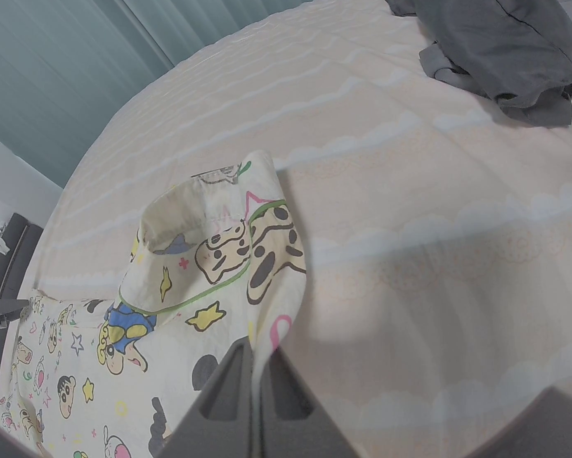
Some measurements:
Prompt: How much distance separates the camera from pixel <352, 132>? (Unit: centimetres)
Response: Roughly 14.9 centimetres

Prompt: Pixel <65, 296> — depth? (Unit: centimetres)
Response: Roughly 18.1 centimetres

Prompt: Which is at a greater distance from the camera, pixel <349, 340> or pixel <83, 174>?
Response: Pixel <83, 174>

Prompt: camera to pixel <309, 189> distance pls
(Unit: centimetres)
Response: Roughly 13.7 centimetres

